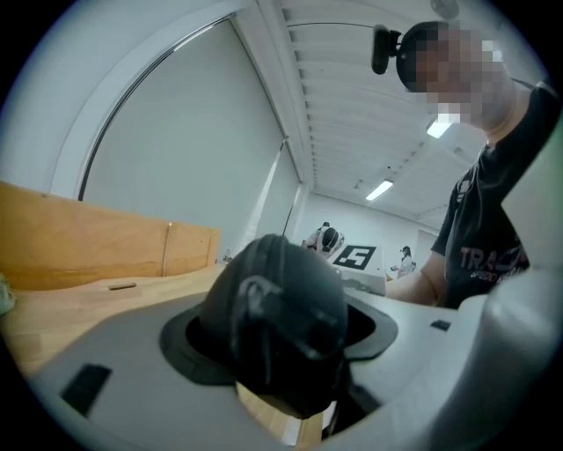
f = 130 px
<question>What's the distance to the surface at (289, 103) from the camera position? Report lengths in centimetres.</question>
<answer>132.3 centimetres</answer>
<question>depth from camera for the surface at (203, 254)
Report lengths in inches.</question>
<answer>30.3 inches</answer>
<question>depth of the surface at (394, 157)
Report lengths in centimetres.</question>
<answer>176.1 centimetres</answer>
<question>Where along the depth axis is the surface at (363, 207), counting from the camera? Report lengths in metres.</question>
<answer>3.856 metres</answer>
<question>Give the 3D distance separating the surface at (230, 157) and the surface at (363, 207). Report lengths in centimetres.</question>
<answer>417.1 centimetres</answer>
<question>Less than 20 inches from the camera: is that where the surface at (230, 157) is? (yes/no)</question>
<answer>no</answer>
